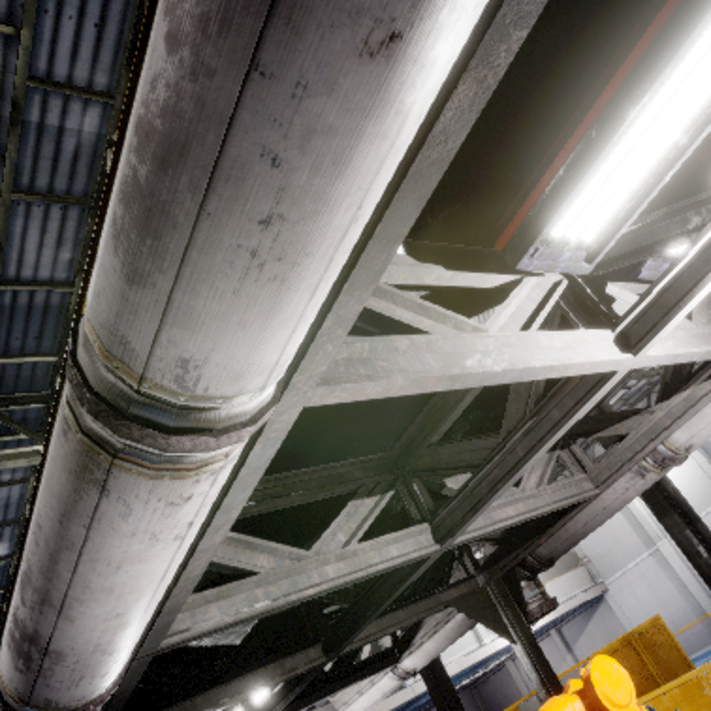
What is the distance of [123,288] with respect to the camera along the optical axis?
1241 millimetres

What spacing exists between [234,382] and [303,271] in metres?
0.33

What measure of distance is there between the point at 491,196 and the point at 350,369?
1282mm

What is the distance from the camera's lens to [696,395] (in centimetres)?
464

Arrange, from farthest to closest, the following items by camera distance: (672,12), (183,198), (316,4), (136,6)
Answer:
(136,6)
(672,12)
(183,198)
(316,4)

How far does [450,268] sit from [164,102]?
6.30ft

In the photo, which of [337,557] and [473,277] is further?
[337,557]

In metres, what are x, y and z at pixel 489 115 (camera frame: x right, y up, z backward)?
(0.56, 0.99, -2.38)

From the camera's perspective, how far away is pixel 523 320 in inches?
111

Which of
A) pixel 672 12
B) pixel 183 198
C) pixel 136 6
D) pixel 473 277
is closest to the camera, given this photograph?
pixel 183 198

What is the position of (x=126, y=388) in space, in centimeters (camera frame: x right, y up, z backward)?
(-50, -7, -142)

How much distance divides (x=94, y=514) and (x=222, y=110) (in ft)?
3.92

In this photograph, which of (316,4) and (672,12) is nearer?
(316,4)

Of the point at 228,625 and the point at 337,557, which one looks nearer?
the point at 228,625

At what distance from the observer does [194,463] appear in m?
1.59

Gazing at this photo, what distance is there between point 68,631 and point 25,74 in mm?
5964

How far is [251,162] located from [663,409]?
15.7 ft

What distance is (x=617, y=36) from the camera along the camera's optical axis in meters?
2.32

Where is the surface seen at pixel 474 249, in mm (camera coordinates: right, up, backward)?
(623, 552, -3017)

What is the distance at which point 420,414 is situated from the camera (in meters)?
4.34

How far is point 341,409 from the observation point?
3.79 meters

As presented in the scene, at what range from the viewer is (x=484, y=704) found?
3425 centimetres

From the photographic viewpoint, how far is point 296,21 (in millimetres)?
842
